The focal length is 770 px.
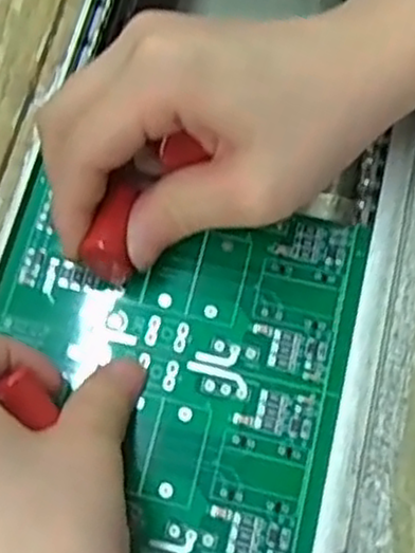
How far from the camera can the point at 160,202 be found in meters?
0.26

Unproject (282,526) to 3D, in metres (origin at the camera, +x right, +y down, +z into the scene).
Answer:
(0.024, 0.080, 0.249)

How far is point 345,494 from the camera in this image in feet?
0.81

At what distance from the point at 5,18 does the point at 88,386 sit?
0.15 meters

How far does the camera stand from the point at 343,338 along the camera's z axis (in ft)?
0.88

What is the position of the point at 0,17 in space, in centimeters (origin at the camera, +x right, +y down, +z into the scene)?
(-8.0, -10.0, 29.3)

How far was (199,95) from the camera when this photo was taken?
0.745ft

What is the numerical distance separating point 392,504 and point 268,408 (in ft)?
0.16

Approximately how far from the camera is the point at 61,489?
19.3cm

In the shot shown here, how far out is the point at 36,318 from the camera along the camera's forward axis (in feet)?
0.89

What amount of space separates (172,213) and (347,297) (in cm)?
7.0

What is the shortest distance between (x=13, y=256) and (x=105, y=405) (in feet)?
0.24

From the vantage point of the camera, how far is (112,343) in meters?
0.27

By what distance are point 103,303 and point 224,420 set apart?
0.196ft

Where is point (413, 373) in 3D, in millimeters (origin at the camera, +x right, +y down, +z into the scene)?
(67, 32, 254)

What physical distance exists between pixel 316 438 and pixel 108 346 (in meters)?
0.08

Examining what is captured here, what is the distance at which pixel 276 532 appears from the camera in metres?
0.25

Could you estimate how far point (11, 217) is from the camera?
0.28 m
